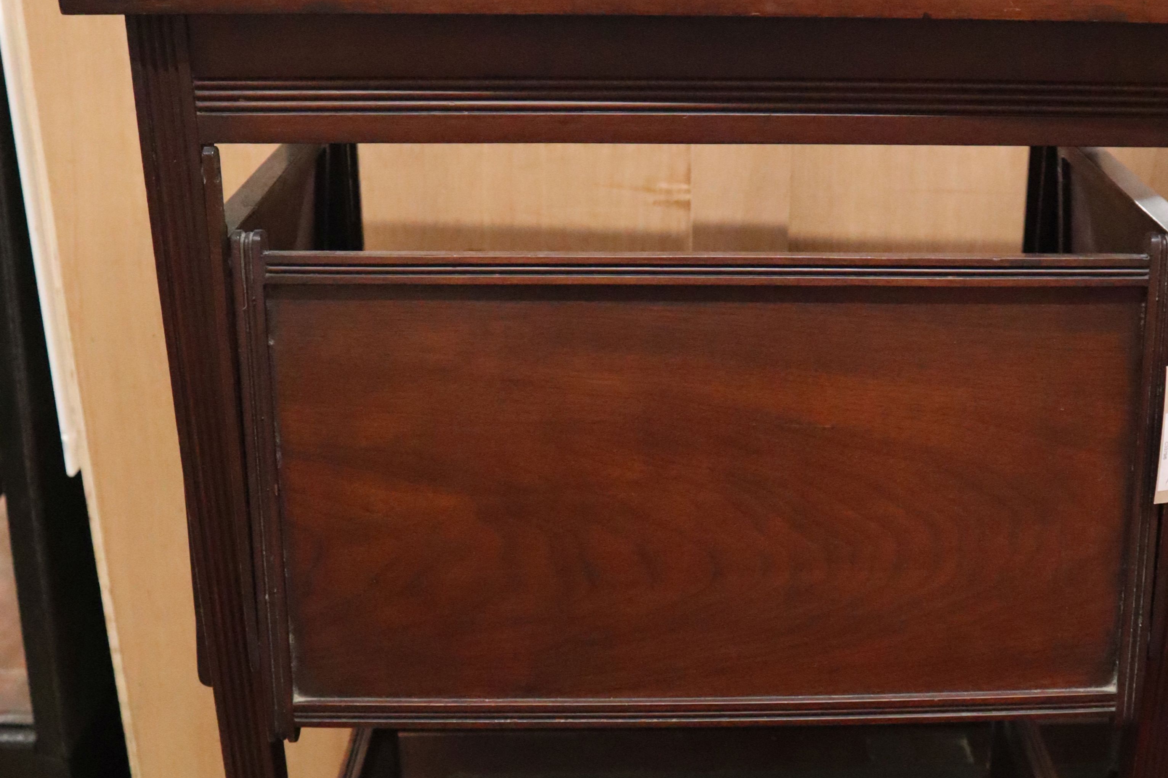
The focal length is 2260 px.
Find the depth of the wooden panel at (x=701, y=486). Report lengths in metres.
Roughly 1.137m
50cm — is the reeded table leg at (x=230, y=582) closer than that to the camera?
No
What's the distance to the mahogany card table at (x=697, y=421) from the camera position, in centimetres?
Roughly 112.6cm
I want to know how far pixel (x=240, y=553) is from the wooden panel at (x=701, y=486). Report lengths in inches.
Roughly 9.3in
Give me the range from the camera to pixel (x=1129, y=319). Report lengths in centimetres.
Roughly 112.0cm
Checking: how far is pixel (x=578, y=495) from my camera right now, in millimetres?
Roughly 1137mm
